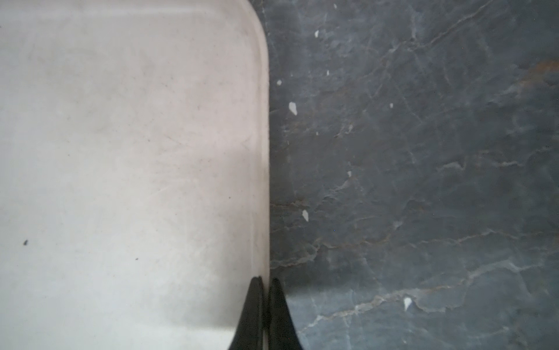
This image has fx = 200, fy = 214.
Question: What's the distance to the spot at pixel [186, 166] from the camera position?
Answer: 9.8 centimeters

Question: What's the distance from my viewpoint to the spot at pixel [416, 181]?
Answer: 11.2 centimeters

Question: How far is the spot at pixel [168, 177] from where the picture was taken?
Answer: 9.8 centimeters

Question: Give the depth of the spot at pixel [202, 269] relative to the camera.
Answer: 10.2 centimeters

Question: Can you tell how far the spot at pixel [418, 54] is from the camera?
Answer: 10.6 centimeters

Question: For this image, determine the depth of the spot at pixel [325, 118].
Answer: 10.9 centimeters

